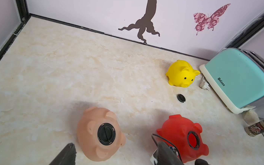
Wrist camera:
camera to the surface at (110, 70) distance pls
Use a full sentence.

From where the picture was taken, the surface at (110, 70) is about 52.4cm away.

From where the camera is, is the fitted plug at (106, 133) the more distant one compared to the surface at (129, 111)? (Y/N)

N

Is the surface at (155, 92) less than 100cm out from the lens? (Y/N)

Y

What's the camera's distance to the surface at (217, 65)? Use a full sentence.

From the lens, the surface at (217, 65) is about 71.5cm away.

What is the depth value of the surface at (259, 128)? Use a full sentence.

From the lens, the surface at (259, 128) is about 60.9cm away.

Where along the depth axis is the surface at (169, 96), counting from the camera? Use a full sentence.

Relative to the camera, the surface at (169, 96) sits at a depth of 57.7cm.

